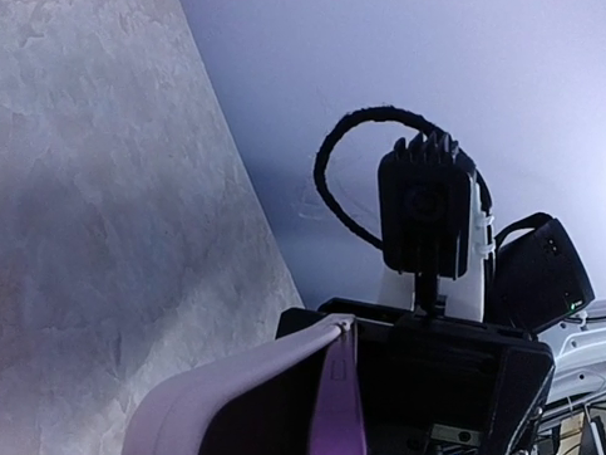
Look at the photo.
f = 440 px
Q: Find out if the spot at pixel (265, 133) is farther than 1 m from the camera
A: No.
Q: Checking: how far is the spot at pixel (154, 126) from my camera right now in metres?
A: About 0.355 m from the camera.
Q: Estimate the distance between the camera and the spot at pixel (394, 156). [metres]
A: 0.155 m from the camera.
Q: The spot at pixel (121, 389) further away than the spot at pixel (279, 43)?
A: No.
Q: Determine the additional camera distance of the spot at pixel (351, 243) over the spot at pixel (517, 74). [metres]
A: About 0.114 m.
